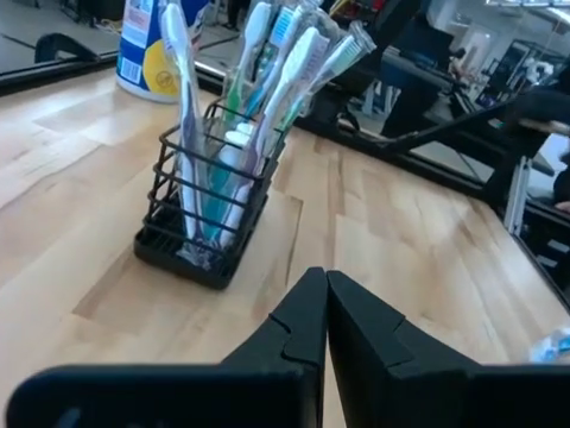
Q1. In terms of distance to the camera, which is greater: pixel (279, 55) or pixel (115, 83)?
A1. Pixel (115, 83)

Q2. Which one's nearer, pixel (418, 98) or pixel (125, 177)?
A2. Pixel (125, 177)

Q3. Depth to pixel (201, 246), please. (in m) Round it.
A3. About 0.32 m

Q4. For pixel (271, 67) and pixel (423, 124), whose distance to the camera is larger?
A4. Pixel (423, 124)

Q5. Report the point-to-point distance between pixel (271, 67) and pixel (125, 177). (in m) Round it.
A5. About 0.21 m

